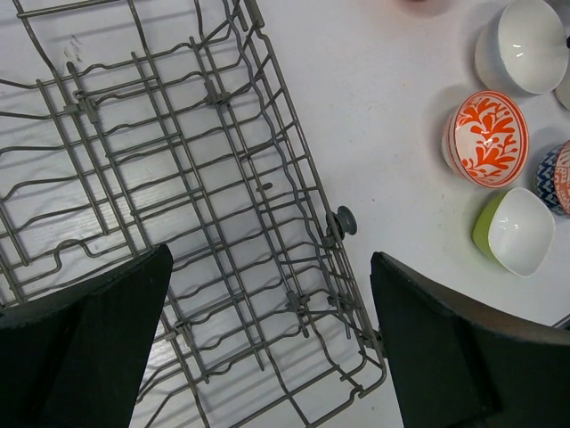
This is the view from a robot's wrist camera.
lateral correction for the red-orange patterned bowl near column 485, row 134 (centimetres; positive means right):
26.6
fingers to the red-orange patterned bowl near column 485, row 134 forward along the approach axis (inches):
11.5
